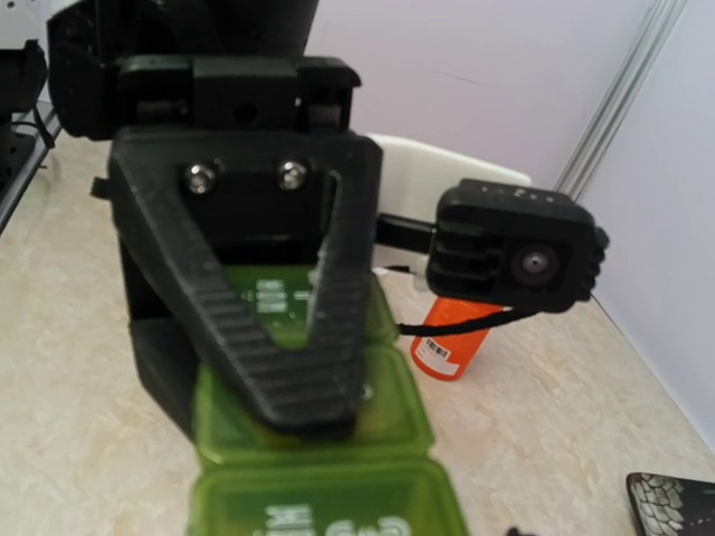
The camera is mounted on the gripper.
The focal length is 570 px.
What's the camera depth reading for point (551,178)? 88.3 centimetres
Of point (340,136) and point (577,122), is the latter farther from the camera? Answer yes or no. yes
Between point (622,156) and point (46,418), which is further from where the shot was taken? point (622,156)
What is the distance between the camera and point (506,113)? 79.6 centimetres
Say how far point (577,122) is from point (551,178). 10.0 centimetres
Tell me how far into the scene point (249,243) sits, measured from the camera. 13.3 centimetres
Based on this photo, what's the distance between point (46,418) and point (340,136)? 27.8 centimetres
How long would a straight line from point (249,243) to point (622,156) be? 80.3 centimetres
